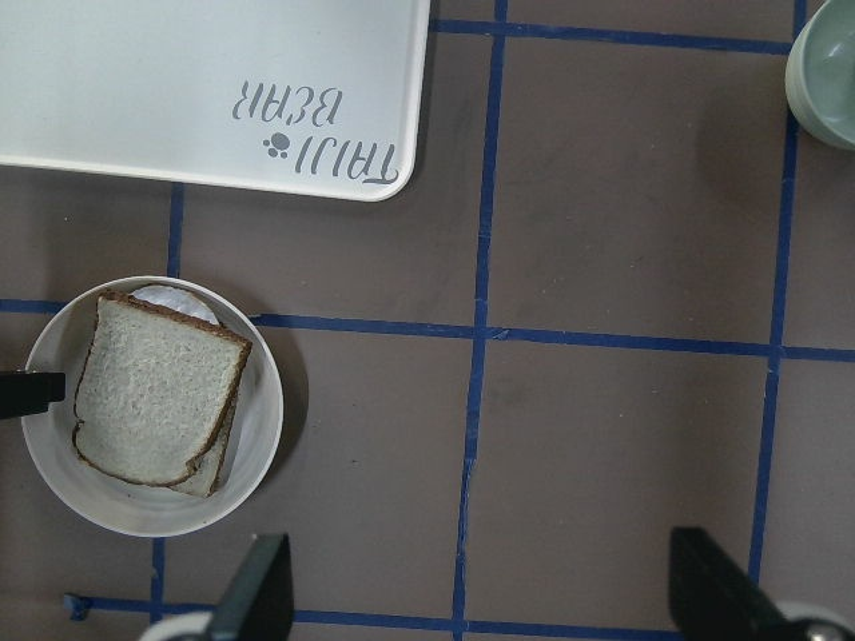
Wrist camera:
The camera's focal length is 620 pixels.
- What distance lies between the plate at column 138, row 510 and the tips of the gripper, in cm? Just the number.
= 41.9
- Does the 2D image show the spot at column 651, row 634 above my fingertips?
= no
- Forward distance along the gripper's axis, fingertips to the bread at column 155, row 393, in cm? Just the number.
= 29.2
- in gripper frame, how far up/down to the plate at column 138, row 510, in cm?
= 12.8 down
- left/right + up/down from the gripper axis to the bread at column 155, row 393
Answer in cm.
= 21.3 left, 2.8 down
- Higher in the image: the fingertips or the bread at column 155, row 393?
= the bread at column 155, row 393
